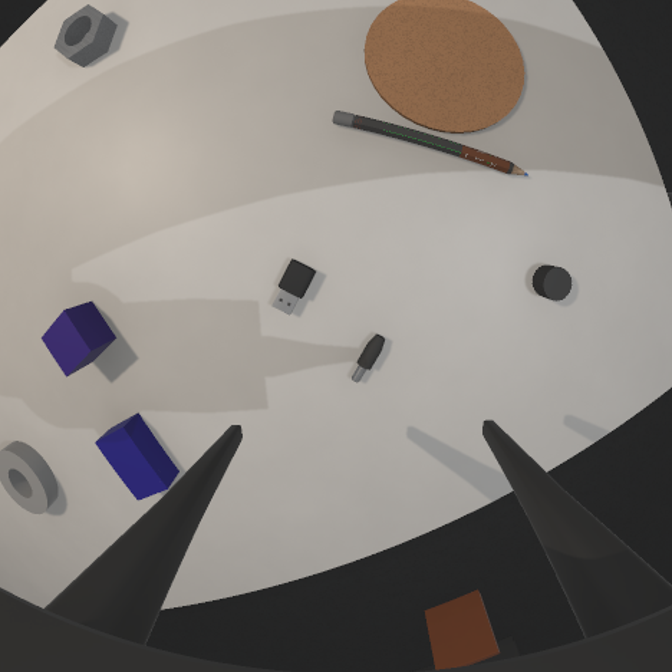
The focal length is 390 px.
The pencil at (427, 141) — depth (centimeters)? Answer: Depth: 19.7 cm.
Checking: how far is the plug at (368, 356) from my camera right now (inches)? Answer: Around 9.0 in.
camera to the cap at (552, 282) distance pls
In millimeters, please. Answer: Roughly 206 mm.
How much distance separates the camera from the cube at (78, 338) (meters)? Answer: Approximately 0.207 m.
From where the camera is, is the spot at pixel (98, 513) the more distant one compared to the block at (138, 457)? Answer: Yep
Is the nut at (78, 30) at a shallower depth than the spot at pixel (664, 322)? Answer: Yep
